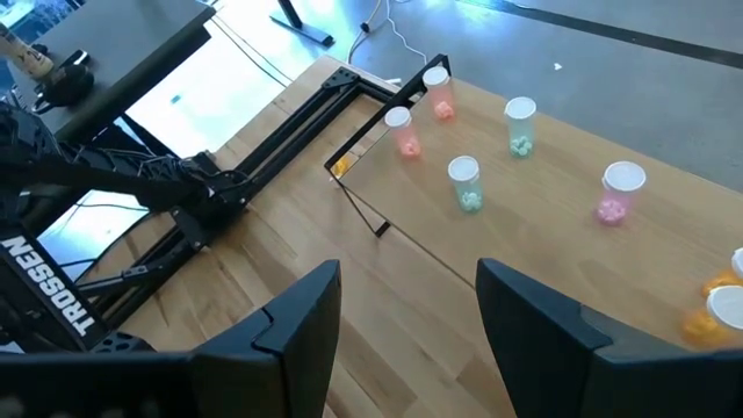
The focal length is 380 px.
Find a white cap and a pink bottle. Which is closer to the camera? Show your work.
White cap: at (519, 106), depth ≈ 34.3 cm
Pink bottle: at (437, 79), depth ≈ 39.7 cm
Compare the depths: 34.3 < 39.7
Closer: white cap
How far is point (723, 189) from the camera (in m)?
0.311
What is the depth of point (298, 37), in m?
2.593
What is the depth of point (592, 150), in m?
0.368
